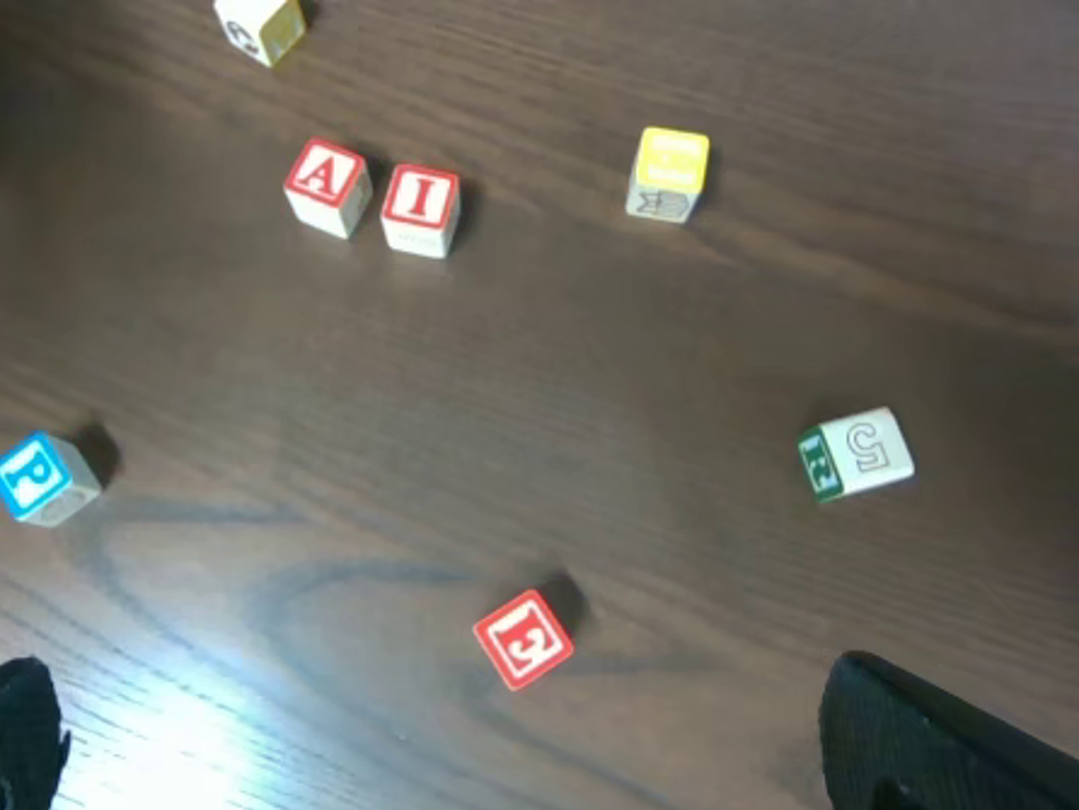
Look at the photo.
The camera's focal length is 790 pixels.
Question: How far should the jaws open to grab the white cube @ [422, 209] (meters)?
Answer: 0.034 m

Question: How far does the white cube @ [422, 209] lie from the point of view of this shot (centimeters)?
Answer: 36.1 cm

